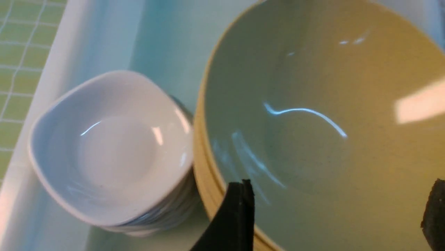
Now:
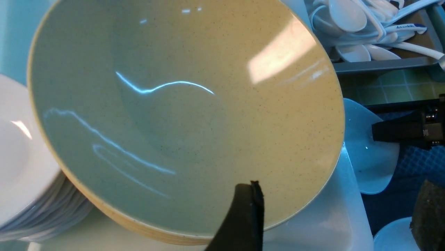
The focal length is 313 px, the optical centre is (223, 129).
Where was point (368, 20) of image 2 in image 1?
out of view
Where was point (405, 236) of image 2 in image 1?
out of view
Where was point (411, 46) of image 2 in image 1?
out of view
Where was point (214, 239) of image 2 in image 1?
on the gripper
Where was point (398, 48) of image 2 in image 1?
out of view
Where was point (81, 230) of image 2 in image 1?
[175, 233]
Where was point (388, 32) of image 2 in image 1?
out of view
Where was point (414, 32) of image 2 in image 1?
out of view
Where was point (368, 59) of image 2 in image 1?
out of view
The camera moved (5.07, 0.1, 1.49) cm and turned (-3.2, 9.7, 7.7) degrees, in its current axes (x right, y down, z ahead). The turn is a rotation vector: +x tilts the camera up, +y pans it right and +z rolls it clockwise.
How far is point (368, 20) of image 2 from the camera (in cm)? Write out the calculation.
Match in image 1: out of view, so can't triangulate
Depth by eye ~ 44.4 cm
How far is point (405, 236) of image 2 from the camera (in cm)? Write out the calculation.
Match in image 1: out of view, so can't triangulate
Depth by eye ~ 42.9 cm
